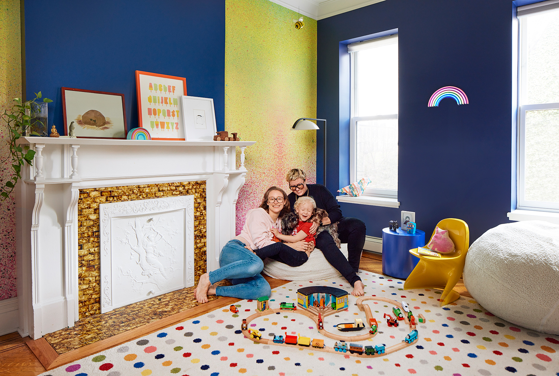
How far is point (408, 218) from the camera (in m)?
3.646
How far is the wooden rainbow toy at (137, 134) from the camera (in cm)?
258.6
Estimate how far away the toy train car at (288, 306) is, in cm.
244.5
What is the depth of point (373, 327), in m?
2.148
